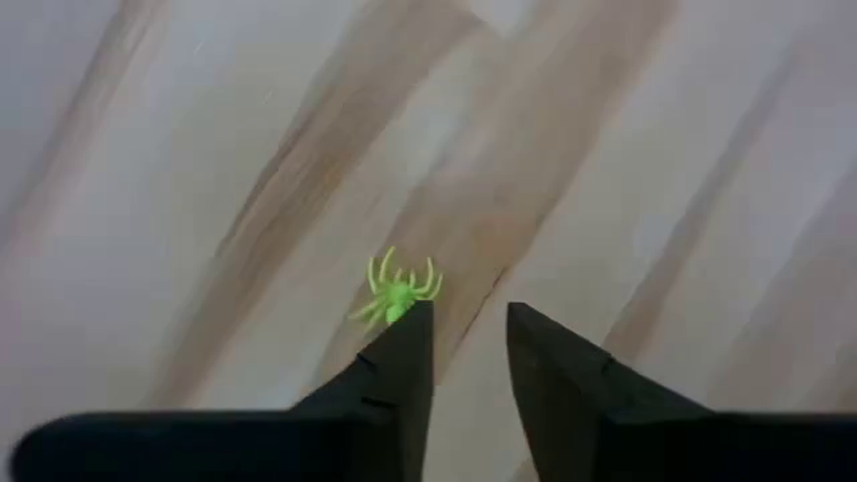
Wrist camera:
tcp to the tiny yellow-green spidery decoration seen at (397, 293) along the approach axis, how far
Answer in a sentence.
Looking down the gripper's axis, the fingertips are behind the tiny yellow-green spidery decoration seen at (397, 293) by 36mm.

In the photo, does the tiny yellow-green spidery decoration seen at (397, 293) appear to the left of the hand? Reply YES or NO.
YES

